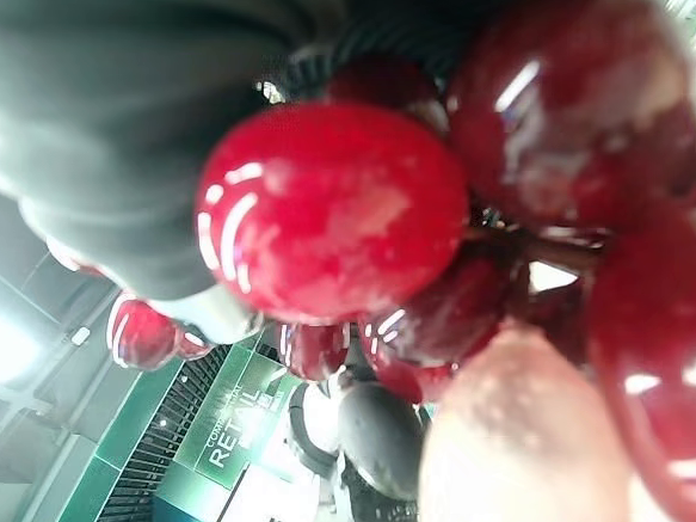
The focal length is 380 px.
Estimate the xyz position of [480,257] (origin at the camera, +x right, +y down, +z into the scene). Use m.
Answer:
(0.024, -0.001, 0.071)

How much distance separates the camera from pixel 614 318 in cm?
5.6

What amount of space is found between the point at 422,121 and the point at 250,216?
0.038 m

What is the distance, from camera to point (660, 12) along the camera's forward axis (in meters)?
0.059

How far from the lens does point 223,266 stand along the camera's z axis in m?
0.065

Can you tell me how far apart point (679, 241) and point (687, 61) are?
0.092 feet

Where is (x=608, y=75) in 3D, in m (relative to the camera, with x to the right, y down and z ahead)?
(0.037, -0.026, 0.058)

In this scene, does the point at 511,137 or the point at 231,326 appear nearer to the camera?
the point at 511,137

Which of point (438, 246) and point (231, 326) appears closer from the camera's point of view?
point (438, 246)

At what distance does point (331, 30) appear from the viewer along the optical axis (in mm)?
65

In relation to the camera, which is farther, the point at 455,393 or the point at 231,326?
the point at 231,326

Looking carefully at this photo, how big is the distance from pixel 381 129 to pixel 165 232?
4.2 centimetres

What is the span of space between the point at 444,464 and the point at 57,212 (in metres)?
0.074

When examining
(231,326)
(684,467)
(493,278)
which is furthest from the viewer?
(231,326)

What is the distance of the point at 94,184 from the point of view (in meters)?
0.056

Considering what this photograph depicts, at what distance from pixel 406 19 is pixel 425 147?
0.073 feet

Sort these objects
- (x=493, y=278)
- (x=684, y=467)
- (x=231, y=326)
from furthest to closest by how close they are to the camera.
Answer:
(x=231, y=326)
(x=493, y=278)
(x=684, y=467)

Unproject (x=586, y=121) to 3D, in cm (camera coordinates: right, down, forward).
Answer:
(3.5, -2.1, 6.0)

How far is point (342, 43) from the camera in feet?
0.228

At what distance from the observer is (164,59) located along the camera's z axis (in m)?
0.049

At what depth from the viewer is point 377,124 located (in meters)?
0.063

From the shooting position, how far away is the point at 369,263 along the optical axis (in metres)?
0.063
